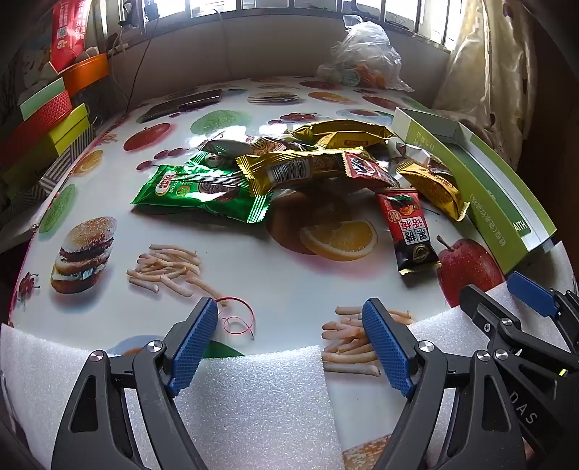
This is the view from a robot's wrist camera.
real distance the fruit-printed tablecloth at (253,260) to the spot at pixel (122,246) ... 11.3 centimeters
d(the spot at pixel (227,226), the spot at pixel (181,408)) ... 12.2 centimeters
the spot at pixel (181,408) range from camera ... 8.0 centimeters
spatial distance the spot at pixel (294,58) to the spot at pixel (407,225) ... 58.9 centimeters
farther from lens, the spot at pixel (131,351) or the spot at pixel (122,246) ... The spot at pixel (122,246)
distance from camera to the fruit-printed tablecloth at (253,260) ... 13.9 centimeters
